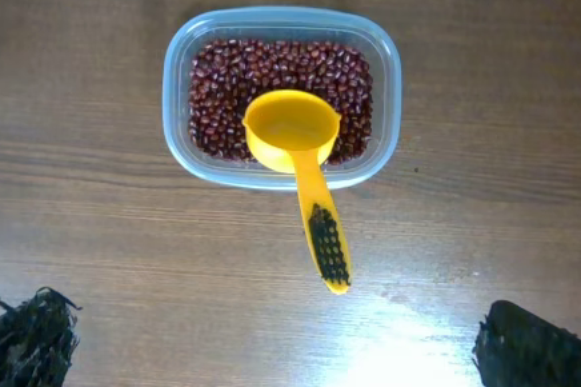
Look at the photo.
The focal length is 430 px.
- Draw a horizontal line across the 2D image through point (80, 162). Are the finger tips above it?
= no
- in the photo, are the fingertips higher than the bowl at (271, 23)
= no
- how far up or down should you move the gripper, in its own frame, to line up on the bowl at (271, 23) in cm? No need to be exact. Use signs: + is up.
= 3
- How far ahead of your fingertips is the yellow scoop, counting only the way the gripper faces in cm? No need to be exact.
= 21
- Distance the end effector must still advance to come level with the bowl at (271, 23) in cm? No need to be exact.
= 24
